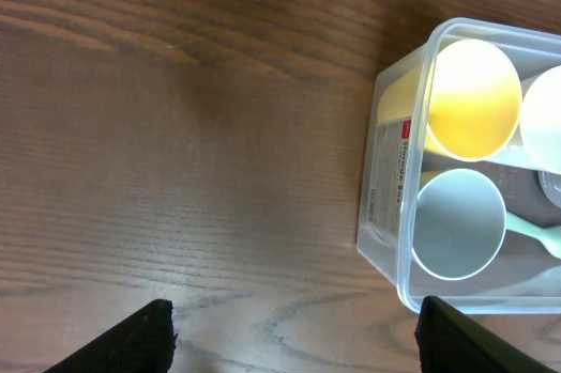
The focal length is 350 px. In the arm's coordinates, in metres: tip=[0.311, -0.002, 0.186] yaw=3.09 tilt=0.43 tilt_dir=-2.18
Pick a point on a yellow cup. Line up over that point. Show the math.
Yellow cup: pixel (474, 107)
Spot straight below the gripper: (234, 217)
Gap right in the picture ~ 0.169 m
Gap up in the picture ~ 0.087 m
Picture right, in the arm's axes = (cos(yaw), sin(yaw)) = (cos(3.09), sin(3.09)) = (-0.999, 0.052)
Picture up, in the arm's axes = (-sin(yaw), cos(yaw)) = (-0.052, -0.999)
Move = gap right * picture right + gap up * picture up = 0.169 * (-0.999, 0.052) + 0.087 * (-0.052, -0.999) = (-0.173, -0.078) m
Target = tip + move = (0.311, -0.002) + (-0.173, -0.078) = (0.138, -0.080) m
Length of the move = sqrt((-0.173)**2 + (-0.078)**2) = 0.190 m
Lined up to begin with (within 0.02 m)? 0.190 >= 0.02, so no
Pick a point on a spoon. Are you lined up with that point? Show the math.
Spoon: pixel (560, 239)
Spot straight below the gripper: (234, 217)
Gap right in the picture ~ 0.329 m
Gap up in the picture ~ -0.030 m
Picture right, in the arm's axes = (cos(yaw), sin(yaw)) = (cos(3.09), sin(3.09)) = (-0.999, 0.052)
Picture up, in the arm's axes = (-sin(yaw), cos(yaw)) = (-0.052, -0.999)
Move = gap right * picture right + gap up * picture up = 0.329 * (-0.999, 0.052) + (-0.030) * (-0.052, -0.999) = (-0.327, 0.047) m
Target = tip + move = (0.311, -0.002) + (-0.327, 0.047) = (-0.016, 0.045) m
Length of the move = sqrt((-0.327)**2 + 0.047**2) = 0.330 m
Lined up (within 0.02 m)? 0.330 >= 0.02, so no
